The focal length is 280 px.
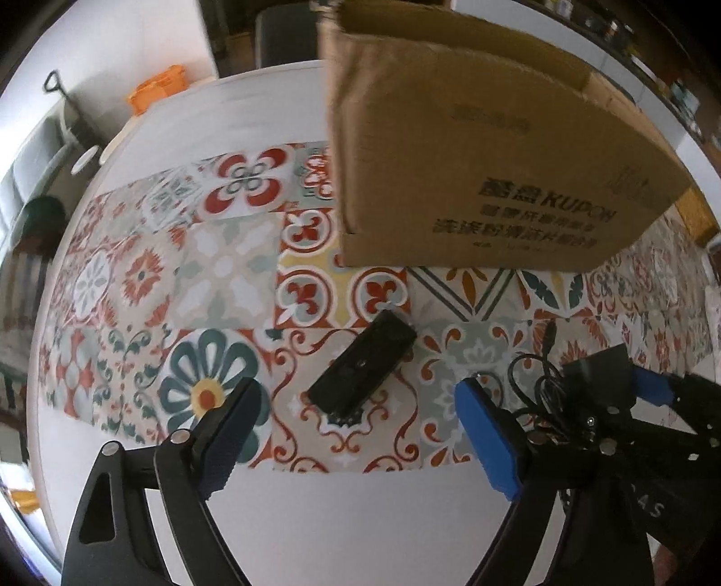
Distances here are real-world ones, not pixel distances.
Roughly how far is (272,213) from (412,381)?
170 millimetres

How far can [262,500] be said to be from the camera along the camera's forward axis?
0.137 m

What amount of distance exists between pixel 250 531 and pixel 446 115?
0.244m

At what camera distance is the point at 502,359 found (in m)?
0.171

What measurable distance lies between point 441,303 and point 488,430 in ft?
0.380

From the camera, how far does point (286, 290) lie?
0.616 ft

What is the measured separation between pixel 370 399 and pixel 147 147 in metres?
0.454

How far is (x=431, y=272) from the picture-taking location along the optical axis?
194mm

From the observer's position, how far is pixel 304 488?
0.142 metres

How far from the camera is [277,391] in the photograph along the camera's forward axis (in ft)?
0.537

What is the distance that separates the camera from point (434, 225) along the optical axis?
0.144m

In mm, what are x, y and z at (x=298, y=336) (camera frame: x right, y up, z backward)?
(-38, -19, -177)

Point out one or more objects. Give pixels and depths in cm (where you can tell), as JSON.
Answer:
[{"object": "adapter", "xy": [595, 372]}, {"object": "patterned tablecloth", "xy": [225, 279], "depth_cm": 19.2}]

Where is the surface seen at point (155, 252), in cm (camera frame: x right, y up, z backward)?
(-18.6, 5.0, -20.3)

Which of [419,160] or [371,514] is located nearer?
[419,160]

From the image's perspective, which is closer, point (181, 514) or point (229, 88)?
point (181, 514)

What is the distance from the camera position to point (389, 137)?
0.089m

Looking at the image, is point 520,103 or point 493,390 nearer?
point 520,103
